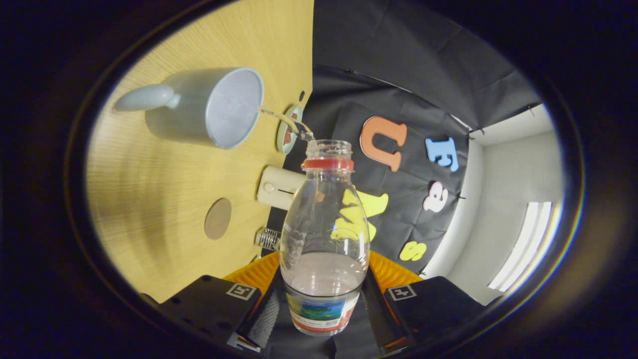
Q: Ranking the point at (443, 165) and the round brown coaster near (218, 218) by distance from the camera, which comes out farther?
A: The point at (443, 165), I'd say.
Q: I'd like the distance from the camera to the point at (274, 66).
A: Its depth is about 27.2 cm.
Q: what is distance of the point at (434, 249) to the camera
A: I'd say 110.0 cm.
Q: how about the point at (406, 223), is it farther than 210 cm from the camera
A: No.
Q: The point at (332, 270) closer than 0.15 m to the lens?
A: Yes.
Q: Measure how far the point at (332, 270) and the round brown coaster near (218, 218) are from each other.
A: roughly 29.8 cm
